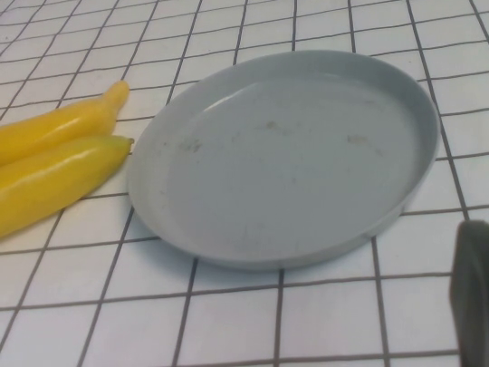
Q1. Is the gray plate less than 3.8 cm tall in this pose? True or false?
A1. true

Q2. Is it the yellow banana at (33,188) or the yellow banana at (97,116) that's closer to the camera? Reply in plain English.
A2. The nearer one is the yellow banana at (33,188).

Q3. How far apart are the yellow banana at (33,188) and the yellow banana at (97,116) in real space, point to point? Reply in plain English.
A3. ~7.8 cm

